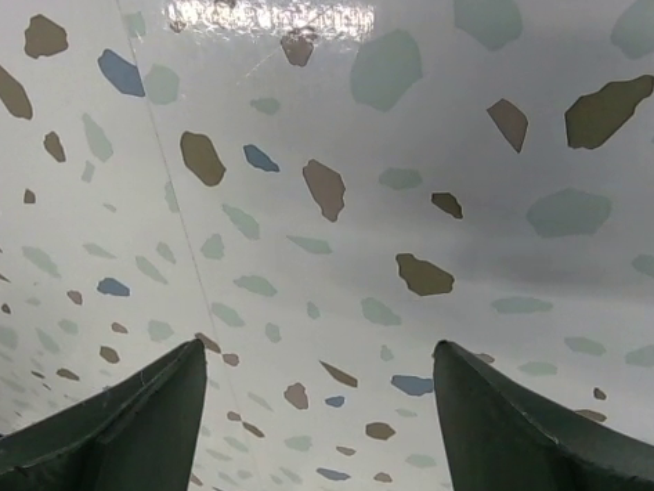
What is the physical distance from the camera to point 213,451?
0.31m

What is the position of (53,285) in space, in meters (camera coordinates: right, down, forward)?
(-0.129, 0.019, 0.253)

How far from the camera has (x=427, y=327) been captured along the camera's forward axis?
7.21 inches

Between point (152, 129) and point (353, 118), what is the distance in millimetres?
66

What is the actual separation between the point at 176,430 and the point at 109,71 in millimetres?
107

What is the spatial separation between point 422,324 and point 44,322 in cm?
20.7

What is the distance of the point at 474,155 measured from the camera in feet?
0.45

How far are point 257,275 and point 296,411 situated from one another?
8.5cm

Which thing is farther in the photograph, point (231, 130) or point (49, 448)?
point (231, 130)

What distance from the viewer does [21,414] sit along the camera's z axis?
39.4cm

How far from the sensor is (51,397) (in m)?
0.35

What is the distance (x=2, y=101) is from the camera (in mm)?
186

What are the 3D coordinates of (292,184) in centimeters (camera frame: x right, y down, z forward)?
(-1.0, -1.8, 16.5)

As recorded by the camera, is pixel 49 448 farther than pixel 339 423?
No

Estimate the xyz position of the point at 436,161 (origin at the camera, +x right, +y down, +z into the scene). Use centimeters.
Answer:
(2.8, -2.2, 14.3)

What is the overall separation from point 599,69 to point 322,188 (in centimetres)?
7.7

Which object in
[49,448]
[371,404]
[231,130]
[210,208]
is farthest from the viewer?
[371,404]

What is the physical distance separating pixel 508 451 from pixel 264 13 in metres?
0.11

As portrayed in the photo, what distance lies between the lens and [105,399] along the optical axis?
98 millimetres

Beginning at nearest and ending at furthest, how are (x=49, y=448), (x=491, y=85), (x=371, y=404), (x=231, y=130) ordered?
1. (x=49, y=448)
2. (x=491, y=85)
3. (x=231, y=130)
4. (x=371, y=404)

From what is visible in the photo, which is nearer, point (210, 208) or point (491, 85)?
point (491, 85)

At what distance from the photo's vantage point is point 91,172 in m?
0.19

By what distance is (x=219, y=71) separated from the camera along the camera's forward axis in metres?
0.15
